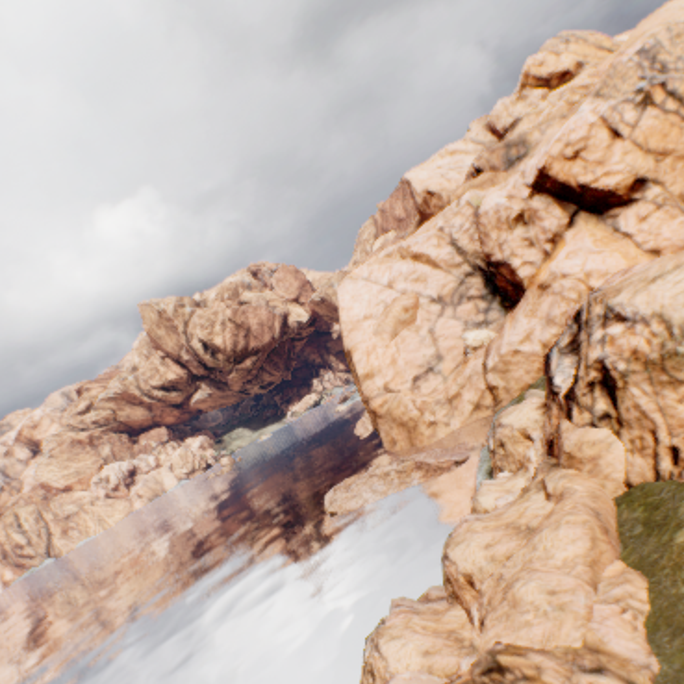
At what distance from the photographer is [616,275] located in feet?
98.2

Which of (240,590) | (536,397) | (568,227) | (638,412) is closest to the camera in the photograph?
(638,412)

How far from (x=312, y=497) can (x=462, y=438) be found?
17566 mm

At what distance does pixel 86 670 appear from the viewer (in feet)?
142

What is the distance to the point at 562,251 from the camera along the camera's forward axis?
5793 centimetres

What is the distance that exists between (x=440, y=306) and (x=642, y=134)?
948 inches

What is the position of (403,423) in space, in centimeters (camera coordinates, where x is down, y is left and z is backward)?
(877, -620, -6091)

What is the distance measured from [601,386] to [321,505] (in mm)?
35982

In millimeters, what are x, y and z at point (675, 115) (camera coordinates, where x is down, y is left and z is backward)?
(-18850, -28653, -56738)

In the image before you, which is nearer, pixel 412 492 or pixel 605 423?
pixel 605 423

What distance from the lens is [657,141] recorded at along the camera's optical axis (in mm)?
56743

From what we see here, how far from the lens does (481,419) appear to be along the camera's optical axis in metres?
56.7

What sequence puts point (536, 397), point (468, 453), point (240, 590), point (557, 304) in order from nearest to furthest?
point (536, 397), point (240, 590), point (468, 453), point (557, 304)

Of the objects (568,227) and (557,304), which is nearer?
(557,304)

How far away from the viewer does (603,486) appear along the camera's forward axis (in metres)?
24.7

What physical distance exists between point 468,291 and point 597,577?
171 feet

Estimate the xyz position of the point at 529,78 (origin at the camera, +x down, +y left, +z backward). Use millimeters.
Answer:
(-32692, -23654, -83624)

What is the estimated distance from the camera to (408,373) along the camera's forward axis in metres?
67.2

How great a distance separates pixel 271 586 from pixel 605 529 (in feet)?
89.4

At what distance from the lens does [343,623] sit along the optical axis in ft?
97.4

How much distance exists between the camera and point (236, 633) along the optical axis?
3565cm

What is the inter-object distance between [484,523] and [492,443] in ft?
39.4

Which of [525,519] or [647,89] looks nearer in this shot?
[525,519]
